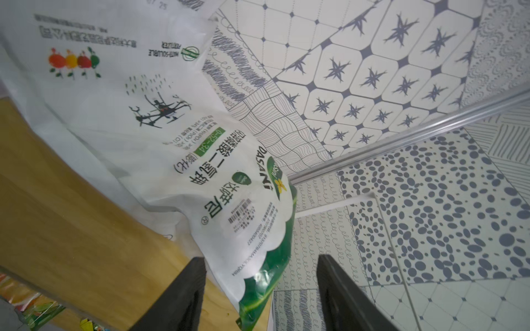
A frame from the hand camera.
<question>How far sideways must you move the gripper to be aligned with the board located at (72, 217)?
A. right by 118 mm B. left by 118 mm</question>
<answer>B.</answer>
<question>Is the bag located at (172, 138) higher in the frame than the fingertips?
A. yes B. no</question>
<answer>A.</answer>
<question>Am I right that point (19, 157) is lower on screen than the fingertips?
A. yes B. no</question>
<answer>B.</answer>
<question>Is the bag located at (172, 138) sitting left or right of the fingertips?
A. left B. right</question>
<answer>A.</answer>
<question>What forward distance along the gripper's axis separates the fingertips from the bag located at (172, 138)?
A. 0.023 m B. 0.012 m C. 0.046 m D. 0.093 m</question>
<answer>D.</answer>
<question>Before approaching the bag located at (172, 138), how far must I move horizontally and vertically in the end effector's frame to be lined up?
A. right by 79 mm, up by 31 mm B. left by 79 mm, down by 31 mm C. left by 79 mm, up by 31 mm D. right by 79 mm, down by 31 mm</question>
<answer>C.</answer>
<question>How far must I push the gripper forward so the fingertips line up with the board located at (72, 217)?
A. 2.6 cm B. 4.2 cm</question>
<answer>A.</answer>
